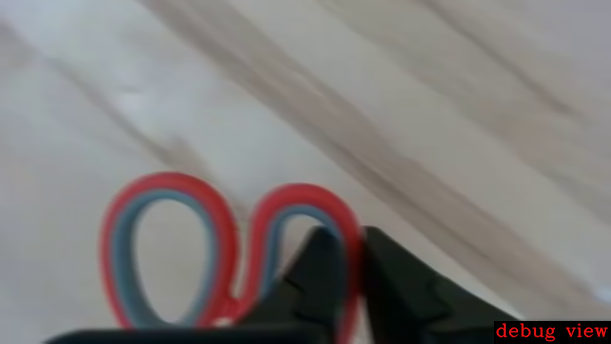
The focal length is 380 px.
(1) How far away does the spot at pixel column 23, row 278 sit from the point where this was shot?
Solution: 174 millimeters
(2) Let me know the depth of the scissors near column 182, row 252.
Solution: 163 millimeters
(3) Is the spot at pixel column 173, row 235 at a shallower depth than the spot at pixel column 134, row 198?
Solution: no
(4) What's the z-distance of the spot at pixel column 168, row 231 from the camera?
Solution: 164 millimeters
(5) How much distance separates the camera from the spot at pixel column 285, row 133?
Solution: 158 millimeters
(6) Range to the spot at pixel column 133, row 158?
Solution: 168 millimeters
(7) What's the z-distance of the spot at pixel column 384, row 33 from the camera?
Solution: 153 millimeters
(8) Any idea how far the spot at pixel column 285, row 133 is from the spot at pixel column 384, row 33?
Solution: 56 millimeters
